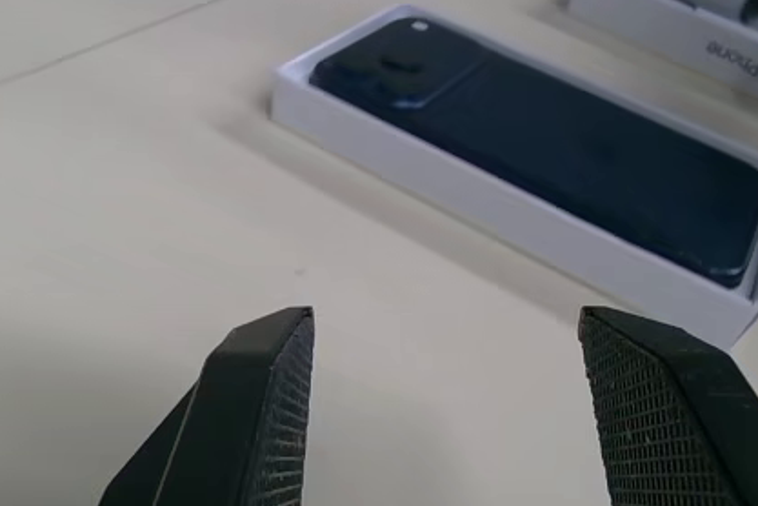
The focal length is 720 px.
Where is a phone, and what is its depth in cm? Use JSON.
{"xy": [437, 79], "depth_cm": 25.9}
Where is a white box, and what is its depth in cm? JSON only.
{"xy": [646, 283], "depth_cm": 21.6}
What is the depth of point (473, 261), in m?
0.230
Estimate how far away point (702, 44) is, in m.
0.359
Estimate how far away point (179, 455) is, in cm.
6.5
